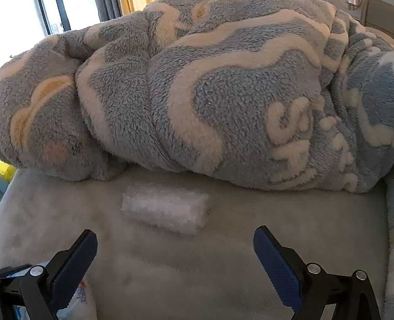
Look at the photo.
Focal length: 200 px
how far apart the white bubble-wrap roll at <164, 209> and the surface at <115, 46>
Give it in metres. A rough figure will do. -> 0.14 m
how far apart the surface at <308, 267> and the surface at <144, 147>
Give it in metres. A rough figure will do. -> 0.13 m
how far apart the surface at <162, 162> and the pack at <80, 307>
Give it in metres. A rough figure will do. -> 0.12 m
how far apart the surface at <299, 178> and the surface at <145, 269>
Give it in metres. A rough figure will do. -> 0.15 m
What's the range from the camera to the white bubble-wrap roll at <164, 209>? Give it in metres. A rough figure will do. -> 0.13 m
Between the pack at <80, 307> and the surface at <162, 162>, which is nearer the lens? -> the pack at <80, 307>
